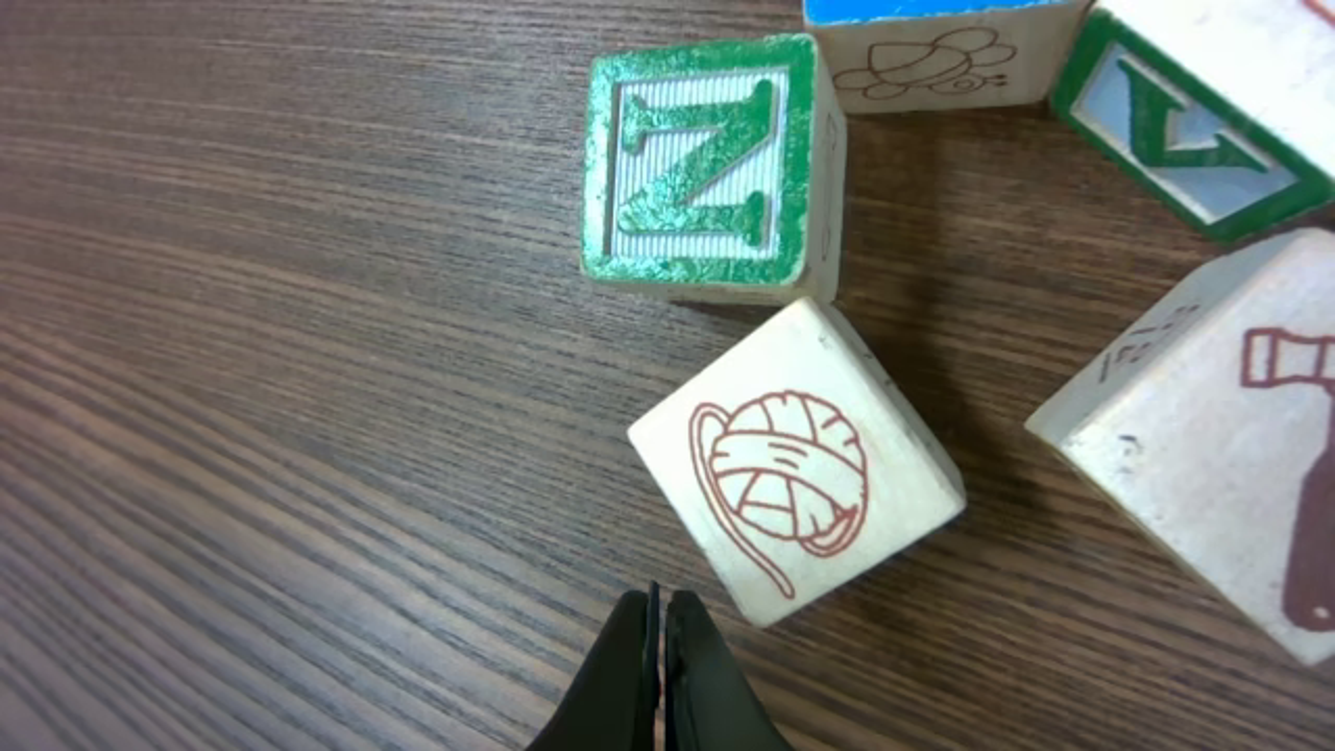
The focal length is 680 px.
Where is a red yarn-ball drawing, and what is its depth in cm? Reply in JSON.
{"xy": [777, 449], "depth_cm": 8.0}
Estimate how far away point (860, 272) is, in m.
0.105
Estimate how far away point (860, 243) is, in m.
0.105
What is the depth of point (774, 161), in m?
0.080
